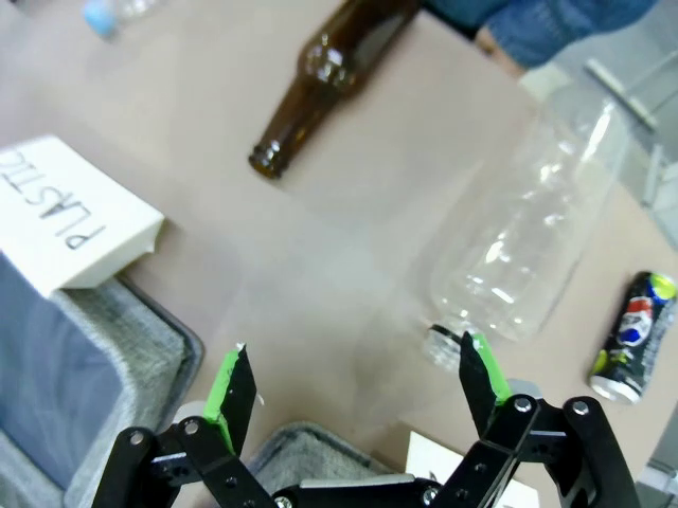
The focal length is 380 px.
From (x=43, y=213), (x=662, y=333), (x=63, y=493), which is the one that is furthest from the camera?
(x=662, y=333)

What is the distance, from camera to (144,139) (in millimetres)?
260

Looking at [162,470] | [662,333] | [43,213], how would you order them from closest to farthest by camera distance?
1. [162,470]
2. [43,213]
3. [662,333]

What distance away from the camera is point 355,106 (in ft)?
0.916

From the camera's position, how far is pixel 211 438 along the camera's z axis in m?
0.092

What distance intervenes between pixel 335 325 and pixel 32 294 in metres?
0.243

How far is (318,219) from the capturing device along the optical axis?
26.9cm

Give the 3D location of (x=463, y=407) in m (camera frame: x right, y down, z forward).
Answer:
(0.094, 0.111, 0.267)

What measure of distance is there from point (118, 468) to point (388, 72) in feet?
1.010

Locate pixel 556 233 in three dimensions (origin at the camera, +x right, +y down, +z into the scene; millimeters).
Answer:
(178, -23, 281)

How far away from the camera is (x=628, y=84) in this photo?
49.29 inches

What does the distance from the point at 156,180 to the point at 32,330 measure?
6.34 inches

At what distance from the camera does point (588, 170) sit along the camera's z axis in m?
0.287

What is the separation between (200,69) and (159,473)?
28.7cm

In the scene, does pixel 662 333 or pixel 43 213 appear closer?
pixel 43 213

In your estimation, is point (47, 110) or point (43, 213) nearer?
point (43, 213)

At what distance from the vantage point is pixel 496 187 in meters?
0.285

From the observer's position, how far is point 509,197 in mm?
285

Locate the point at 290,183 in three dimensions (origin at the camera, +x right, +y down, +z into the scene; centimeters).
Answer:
(-3.4, -5.5, 26.9)

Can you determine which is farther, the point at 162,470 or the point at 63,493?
the point at 63,493

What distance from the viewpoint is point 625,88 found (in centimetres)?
126.9

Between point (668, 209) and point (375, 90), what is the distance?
1756mm

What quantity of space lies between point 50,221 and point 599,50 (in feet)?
6.205
